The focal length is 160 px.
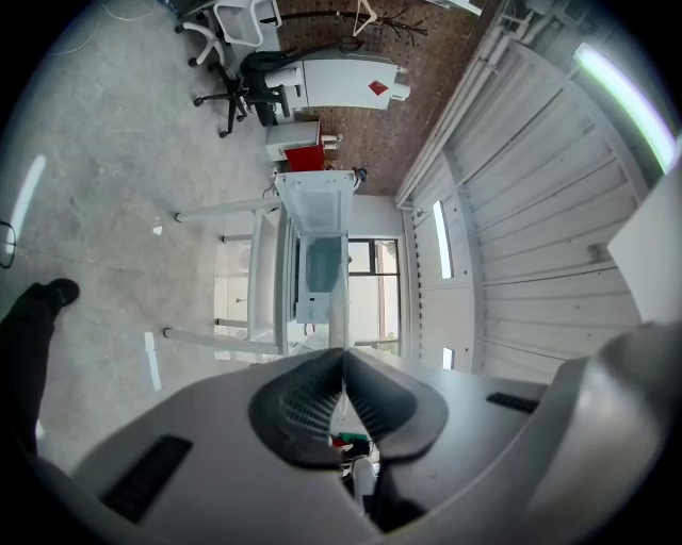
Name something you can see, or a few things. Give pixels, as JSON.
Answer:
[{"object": "plate", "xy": [338, 319]}]

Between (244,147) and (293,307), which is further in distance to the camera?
(244,147)

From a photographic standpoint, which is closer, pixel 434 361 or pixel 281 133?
pixel 281 133

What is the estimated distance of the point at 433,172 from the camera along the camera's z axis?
96.44 inches

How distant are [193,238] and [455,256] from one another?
117.01 inches

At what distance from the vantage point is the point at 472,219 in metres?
1.703

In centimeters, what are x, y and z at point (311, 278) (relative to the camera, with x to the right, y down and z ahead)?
(-13.5, 3.9, 70.3)

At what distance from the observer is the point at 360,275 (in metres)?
3.616

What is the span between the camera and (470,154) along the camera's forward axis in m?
1.558

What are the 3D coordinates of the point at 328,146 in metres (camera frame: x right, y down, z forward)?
(-0.214, -1.964, 2.183)

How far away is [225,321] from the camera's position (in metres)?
1.035

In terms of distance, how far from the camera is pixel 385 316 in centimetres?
350.6

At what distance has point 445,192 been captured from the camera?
7.234 ft

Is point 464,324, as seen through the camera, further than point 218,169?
Yes

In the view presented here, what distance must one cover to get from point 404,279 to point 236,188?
3.363 metres

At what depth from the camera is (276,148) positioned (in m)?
1.694

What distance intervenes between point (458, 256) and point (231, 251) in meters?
2.787

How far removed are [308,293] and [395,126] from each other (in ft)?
8.837
